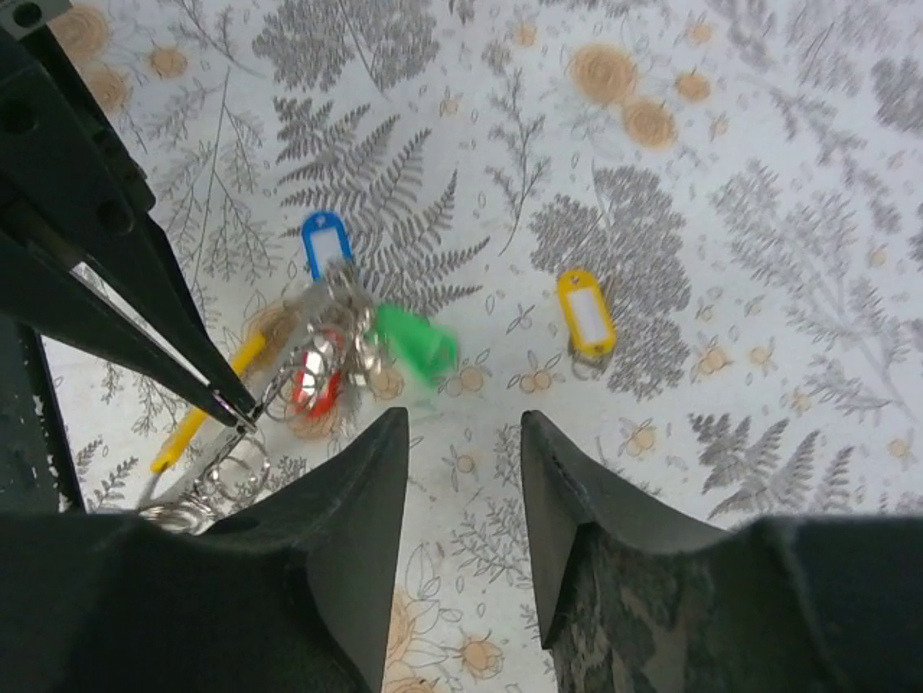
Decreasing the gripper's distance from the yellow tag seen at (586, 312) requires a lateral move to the right.
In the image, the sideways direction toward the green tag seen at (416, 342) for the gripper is left.
